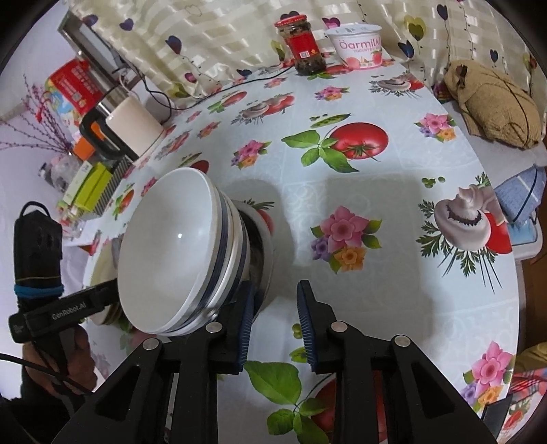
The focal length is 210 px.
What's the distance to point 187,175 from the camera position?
Its depth is about 128 mm.
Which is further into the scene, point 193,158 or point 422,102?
Looks like point 193,158.
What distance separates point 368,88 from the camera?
The camera is 244 mm from point 368,88.
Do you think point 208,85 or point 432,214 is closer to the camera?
Point 432,214, I think.
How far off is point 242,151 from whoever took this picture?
Maybe 277 mm.
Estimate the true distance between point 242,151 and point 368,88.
Close to 222 mm.
